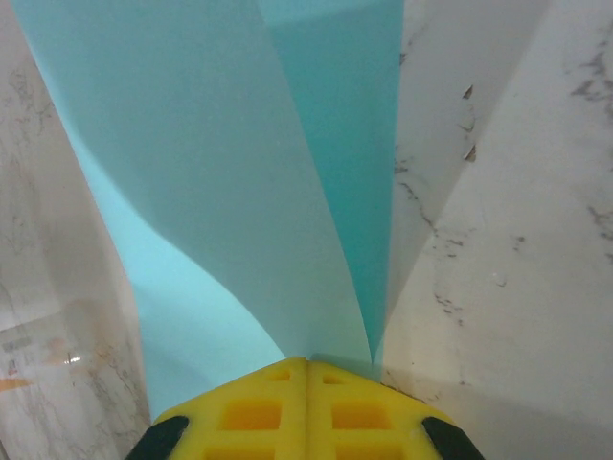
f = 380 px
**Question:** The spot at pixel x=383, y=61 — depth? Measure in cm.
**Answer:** I'd say 6.0 centimeters.

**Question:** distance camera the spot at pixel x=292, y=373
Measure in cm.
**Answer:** It's 8.0 centimeters away.

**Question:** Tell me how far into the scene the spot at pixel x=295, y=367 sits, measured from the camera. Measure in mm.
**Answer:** I'd say 82 millimeters.

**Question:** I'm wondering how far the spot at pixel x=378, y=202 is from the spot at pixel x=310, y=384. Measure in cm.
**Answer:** Just about 3.9 centimeters.

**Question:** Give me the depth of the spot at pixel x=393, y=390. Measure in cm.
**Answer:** The spot at pixel x=393, y=390 sits about 7.3 centimeters away.

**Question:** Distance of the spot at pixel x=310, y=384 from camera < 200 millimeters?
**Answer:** Yes

